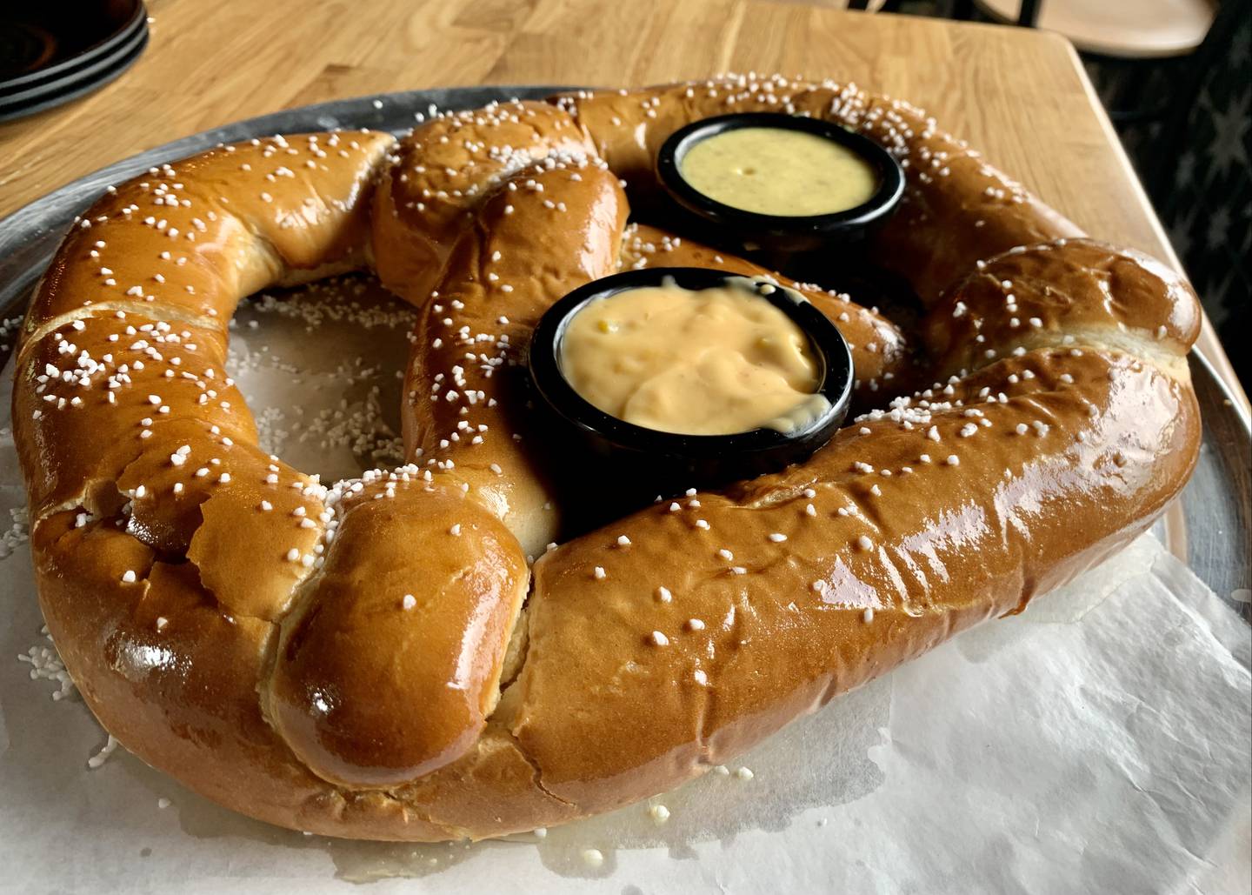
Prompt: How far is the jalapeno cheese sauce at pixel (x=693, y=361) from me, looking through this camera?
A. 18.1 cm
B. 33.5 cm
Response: B

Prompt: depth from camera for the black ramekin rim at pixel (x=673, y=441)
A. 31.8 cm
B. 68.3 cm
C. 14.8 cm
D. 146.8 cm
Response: A

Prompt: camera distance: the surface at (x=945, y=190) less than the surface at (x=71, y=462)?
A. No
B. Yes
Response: A

